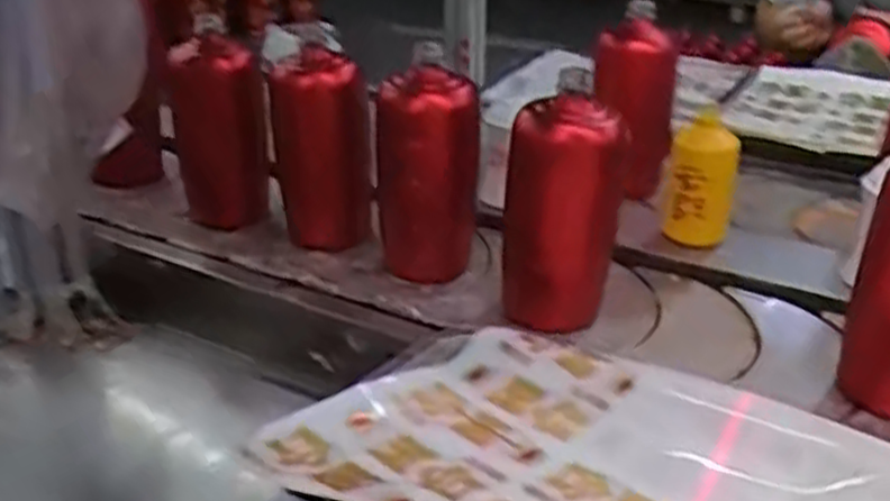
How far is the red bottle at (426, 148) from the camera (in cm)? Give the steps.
Edges: (426, 41), (426, 283)
Real span ≈ 19.5 cm
Apparent span = 283 - 41 = 242 px
Focal length ≈ 870 px
Distance = focal length · real span / apparent span = 870 · 19.5 / 242 = 70.1 cm
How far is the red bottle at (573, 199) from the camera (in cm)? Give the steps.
Edges: (578, 66), (548, 332)
Real span ≈ 19.7 cm
Apparent span = √((578 - 548)² + (332 - 66)²) = 268 px
Distance = focal length · real span / apparent span = 870 · 19.7 / 268 = 64.0 cm
